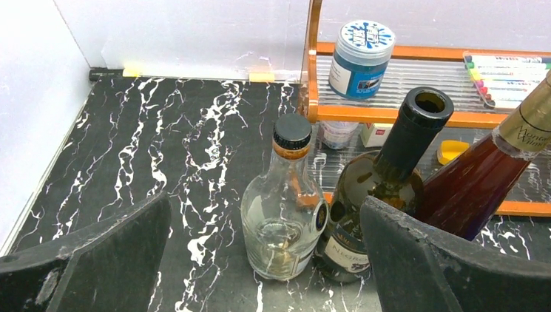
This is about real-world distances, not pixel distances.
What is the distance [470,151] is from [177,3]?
508 millimetres

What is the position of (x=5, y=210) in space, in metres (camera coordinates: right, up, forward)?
(-0.404, -0.081, 0.461)

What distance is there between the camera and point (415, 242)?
0.095m

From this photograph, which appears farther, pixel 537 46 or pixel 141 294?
pixel 537 46

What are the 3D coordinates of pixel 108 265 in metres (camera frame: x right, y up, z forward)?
(-0.049, -0.032, 0.090)

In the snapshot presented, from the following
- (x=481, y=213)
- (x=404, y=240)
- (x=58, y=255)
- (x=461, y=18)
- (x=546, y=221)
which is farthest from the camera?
(x=461, y=18)

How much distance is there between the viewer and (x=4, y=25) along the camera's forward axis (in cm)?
44.7

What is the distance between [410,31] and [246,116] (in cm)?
33.1

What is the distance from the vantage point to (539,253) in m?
0.445

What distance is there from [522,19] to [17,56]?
2.710 ft

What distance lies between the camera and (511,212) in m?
0.458

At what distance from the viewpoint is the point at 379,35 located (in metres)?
0.362

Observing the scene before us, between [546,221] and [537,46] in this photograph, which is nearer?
[546,221]

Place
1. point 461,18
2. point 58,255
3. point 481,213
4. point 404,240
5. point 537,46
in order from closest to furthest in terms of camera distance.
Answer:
1. point 58,255
2. point 404,240
3. point 481,213
4. point 461,18
5. point 537,46

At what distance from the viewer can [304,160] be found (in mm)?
251

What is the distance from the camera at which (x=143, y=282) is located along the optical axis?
0.115 m

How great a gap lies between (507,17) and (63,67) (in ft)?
2.597

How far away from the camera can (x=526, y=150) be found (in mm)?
219

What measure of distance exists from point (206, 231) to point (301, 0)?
406 millimetres

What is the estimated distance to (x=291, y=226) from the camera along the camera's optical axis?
296mm

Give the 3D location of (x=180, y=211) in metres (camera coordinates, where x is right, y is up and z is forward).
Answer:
(-0.139, -0.082, 0.464)

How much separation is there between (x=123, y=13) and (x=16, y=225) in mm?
388

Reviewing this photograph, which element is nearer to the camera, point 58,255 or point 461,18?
point 58,255
